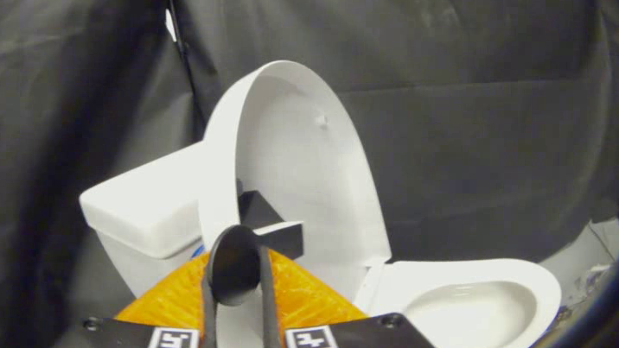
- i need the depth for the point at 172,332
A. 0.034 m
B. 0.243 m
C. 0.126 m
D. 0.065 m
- D
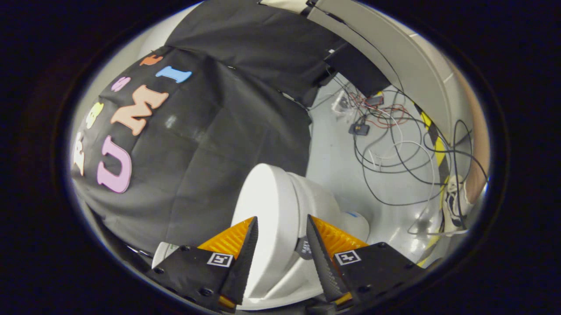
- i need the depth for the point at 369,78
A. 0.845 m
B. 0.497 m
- B
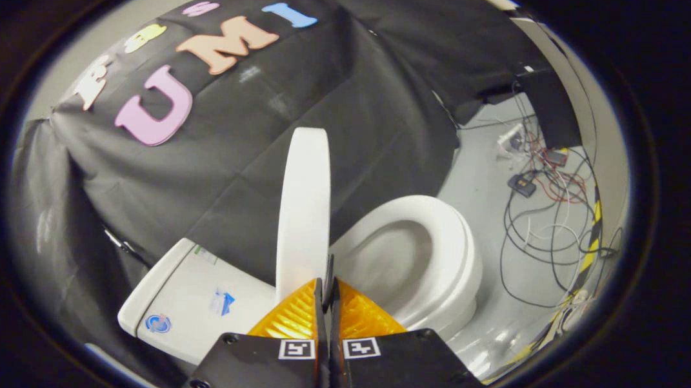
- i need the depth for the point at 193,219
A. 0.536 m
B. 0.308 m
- A
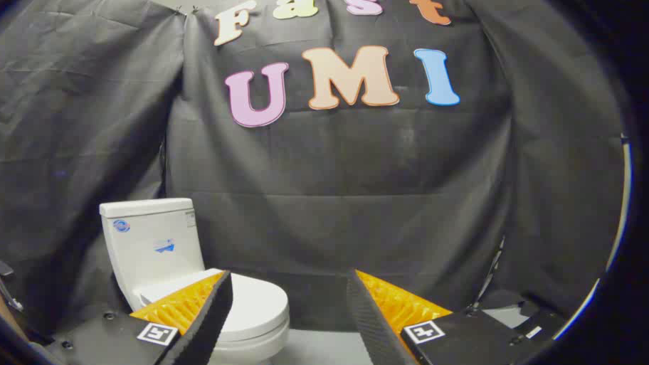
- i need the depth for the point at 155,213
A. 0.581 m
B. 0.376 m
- A
